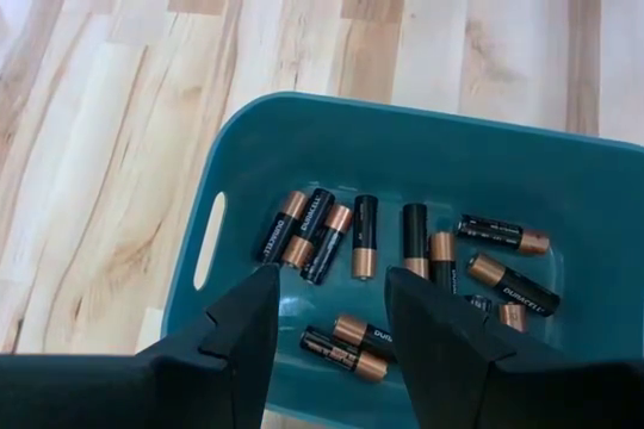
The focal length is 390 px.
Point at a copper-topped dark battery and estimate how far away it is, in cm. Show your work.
Position in the image: (524, 291)
Endpoints: (470, 261), (555, 309)
Apparent span = √((555 − 470)² + (309 − 261)²) = 98 px
True span ≈ 5.1 cm
Depth = focal length × true span / apparent span = 390 × 5.1 / 98 = 20.3 cm
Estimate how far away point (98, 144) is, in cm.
27.0
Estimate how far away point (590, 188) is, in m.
0.181
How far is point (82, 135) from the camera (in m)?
0.273
